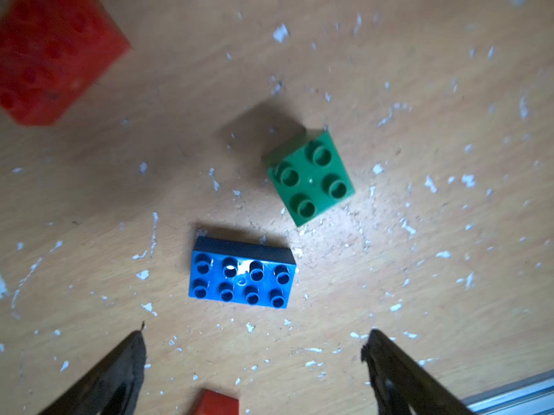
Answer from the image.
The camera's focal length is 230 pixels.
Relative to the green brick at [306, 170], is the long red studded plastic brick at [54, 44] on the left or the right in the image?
Left
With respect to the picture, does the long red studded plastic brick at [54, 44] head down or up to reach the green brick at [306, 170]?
Down
